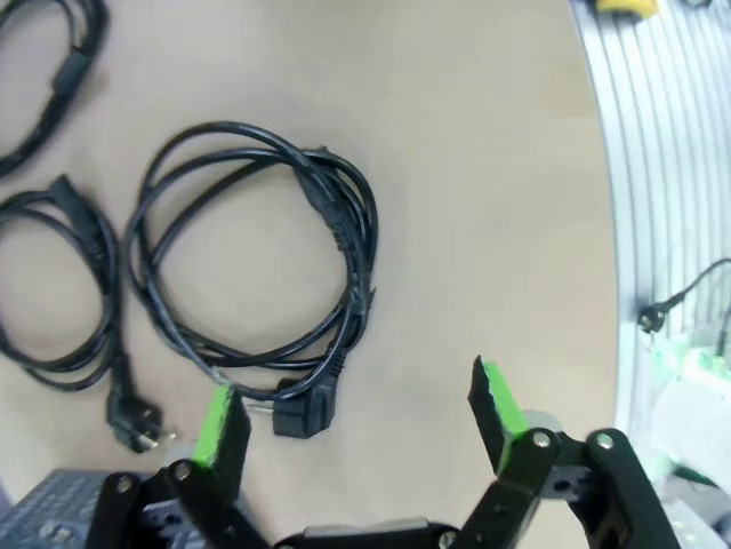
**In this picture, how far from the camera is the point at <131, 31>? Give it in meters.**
Roughly 0.214 m.

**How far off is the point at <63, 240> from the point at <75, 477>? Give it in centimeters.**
Roughly 19.6 cm.

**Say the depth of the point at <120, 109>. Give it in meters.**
Roughly 0.224 m.

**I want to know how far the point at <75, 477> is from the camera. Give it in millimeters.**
Roughly 257 mm.

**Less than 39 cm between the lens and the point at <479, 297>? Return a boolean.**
True

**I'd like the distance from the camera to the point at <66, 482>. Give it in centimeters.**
Roughly 24.8 cm.

